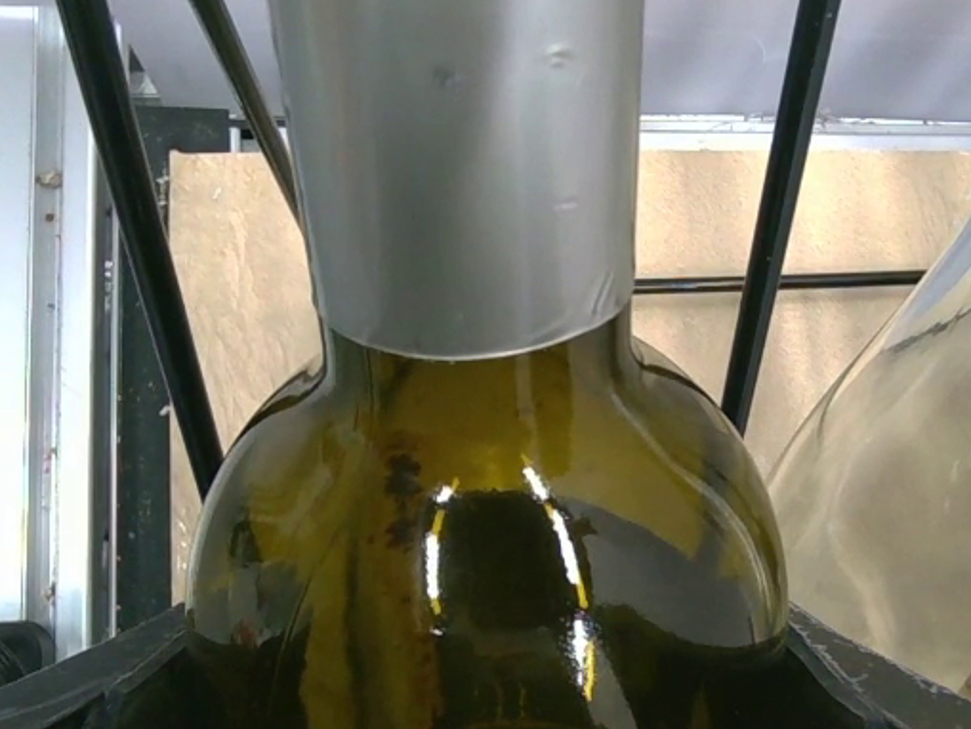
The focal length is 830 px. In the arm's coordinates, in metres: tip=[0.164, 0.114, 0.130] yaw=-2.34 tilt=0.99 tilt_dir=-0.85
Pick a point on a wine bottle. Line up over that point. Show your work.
Wine bottle: pixel (485, 604)
Going straight down, the gripper lands at: (504, 582)
Offset right in the picture ≈ -0.007 m
Offset up in the picture ≈ -0.001 m
Picture right, in the arm's axes = (cos(yaw), sin(yaw)) = (cos(-2.34), sin(-2.34)) = (-0.696, -0.718)
Picture up, in the arm's axes = (-sin(yaw), cos(yaw)) = (0.718, -0.696)
Move = offset right × picture right + offset up × picture up = -0.007 × (-0.696, -0.718) + (-0.001) × (0.718, -0.696) = (0.004, 0.006) m
New position = tip + move = (0.164, 0.114) + (0.004, 0.006) = (0.168, 0.120) m
Length of the move = √(0.004² + 0.006²) = 0.007 m
Lined up already (within 0.02 m)? 0.007 < 0.02, so yes
